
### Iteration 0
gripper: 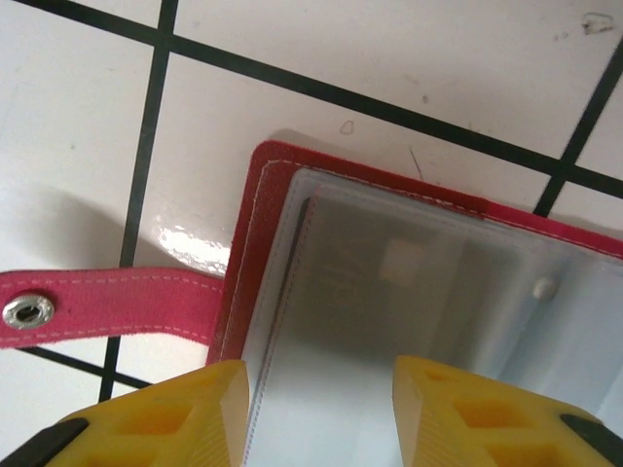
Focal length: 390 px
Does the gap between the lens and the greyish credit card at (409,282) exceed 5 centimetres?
Yes.

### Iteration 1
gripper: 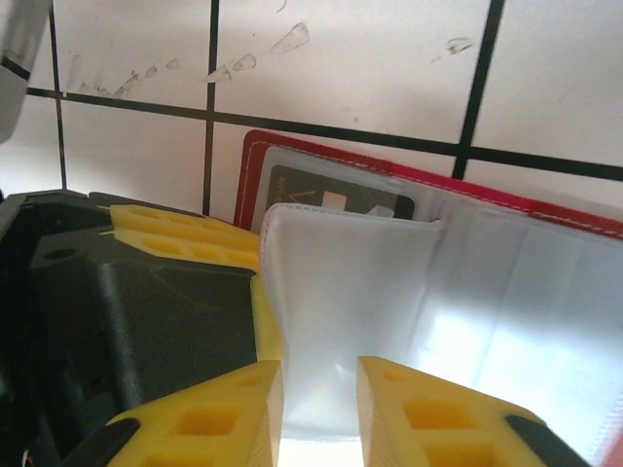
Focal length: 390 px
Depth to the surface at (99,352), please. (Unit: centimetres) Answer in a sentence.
Looking through the camera, the surface at (99,352) is about 8.9 centimetres away.
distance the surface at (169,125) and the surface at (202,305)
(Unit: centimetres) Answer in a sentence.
Taking depth into account, the surface at (169,125) and the surface at (202,305) are 10.7 centimetres apart.
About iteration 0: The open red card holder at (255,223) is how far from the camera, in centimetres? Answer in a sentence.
The open red card holder at (255,223) has a depth from the camera of 10.1 centimetres.
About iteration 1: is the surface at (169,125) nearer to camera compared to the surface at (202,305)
No.
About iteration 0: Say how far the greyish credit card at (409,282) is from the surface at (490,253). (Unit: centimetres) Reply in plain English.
Straight-line distance, the greyish credit card at (409,282) to the surface at (490,253): 2.1 centimetres.
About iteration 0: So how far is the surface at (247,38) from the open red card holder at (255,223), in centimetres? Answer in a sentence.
The 3D distance between the surface at (247,38) and the open red card holder at (255,223) comes to 4.4 centimetres.
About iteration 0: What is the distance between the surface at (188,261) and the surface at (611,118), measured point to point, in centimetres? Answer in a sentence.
Going straight from the surface at (188,261) to the surface at (611,118) covers 11.0 centimetres.
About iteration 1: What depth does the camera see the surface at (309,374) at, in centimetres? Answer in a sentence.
Along the camera's viewing axis, the surface at (309,374) is 12.3 centimetres out.
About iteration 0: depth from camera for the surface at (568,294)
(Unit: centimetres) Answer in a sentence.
The picture puts the surface at (568,294) at a depth of 9.6 centimetres.
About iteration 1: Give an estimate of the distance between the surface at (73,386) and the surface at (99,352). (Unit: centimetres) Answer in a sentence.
distance from the surface at (73,386) to the surface at (99,352) is roughly 1.0 centimetres
